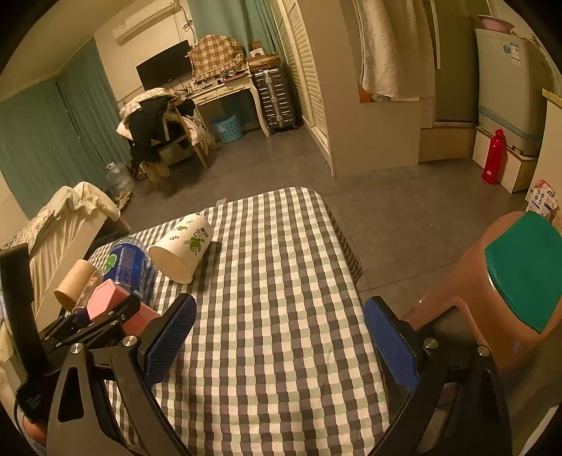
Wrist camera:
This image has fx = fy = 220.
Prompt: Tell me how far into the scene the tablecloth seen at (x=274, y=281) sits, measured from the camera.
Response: I'd say 9.8 inches.

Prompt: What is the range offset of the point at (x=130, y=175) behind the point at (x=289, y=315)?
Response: The point at (x=130, y=175) is farther by 81.7 inches.

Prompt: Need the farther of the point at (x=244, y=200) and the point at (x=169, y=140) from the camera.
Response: The point at (x=169, y=140) is more distant.

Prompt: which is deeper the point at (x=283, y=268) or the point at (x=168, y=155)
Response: Farther: the point at (x=168, y=155)

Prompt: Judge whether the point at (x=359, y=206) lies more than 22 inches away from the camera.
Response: Yep.

